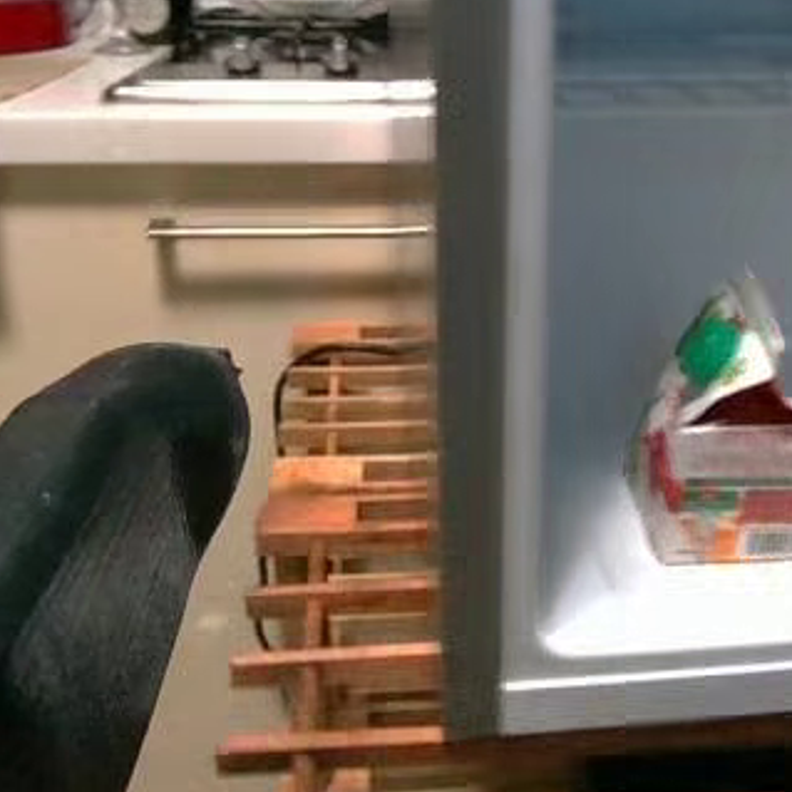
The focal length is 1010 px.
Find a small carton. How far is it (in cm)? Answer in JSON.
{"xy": [733, 463], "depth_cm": 40.8}
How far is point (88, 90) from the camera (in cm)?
81.4
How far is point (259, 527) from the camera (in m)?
0.517
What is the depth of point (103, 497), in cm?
7.0
